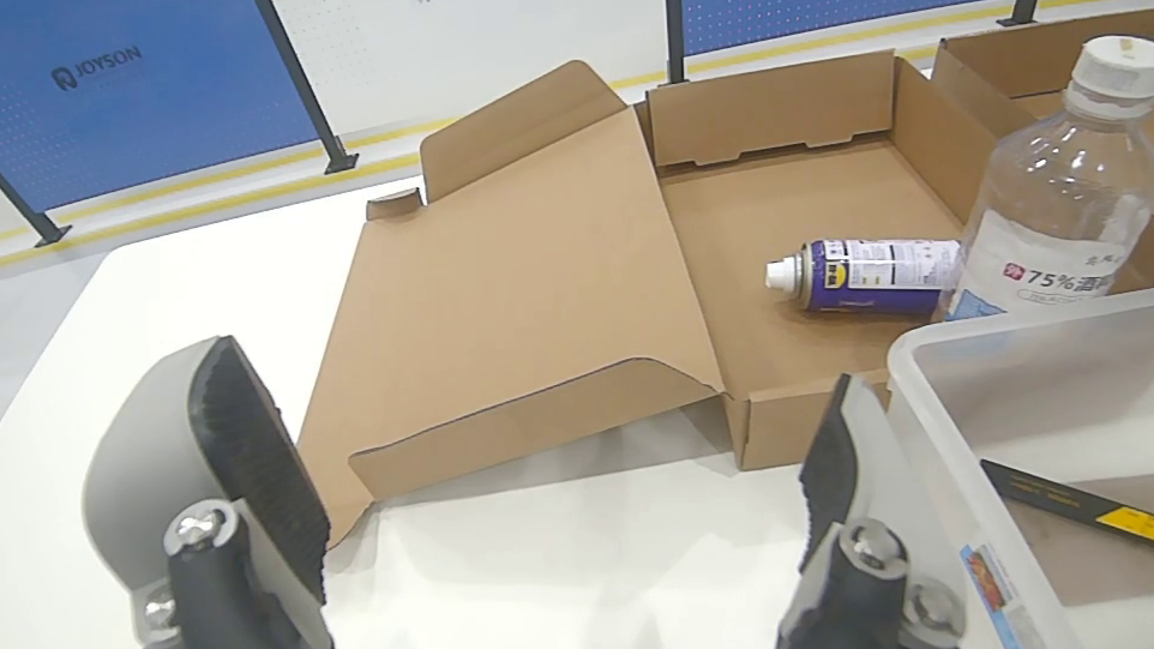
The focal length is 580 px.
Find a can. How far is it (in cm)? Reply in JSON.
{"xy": [864, 272], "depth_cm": 33.8}
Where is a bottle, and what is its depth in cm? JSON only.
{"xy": [1057, 217], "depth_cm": 22.2}
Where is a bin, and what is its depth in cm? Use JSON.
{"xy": [961, 631], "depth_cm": 7.8}
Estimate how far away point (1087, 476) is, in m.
0.271
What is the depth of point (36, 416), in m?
0.462
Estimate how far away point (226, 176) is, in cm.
264.5
